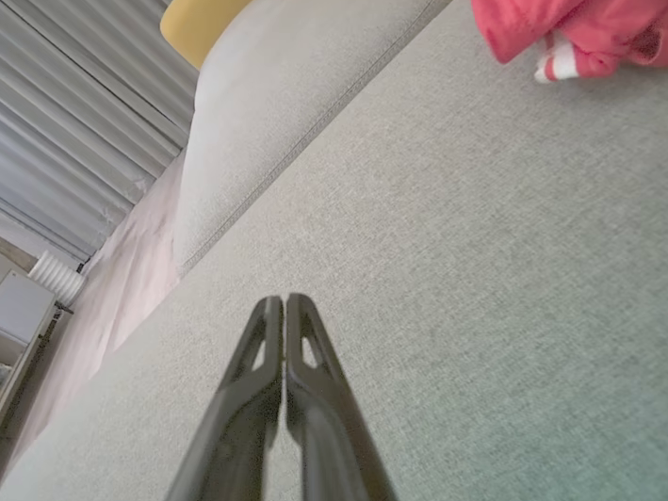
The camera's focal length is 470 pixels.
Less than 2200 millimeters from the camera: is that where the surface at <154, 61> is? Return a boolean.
False
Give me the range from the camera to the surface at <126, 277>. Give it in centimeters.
245 centimeters.
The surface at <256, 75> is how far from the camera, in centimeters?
90 centimeters.
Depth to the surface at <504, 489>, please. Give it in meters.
0.14 meters.
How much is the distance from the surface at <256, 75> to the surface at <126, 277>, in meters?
1.90 meters.
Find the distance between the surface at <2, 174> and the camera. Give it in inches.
136 inches.
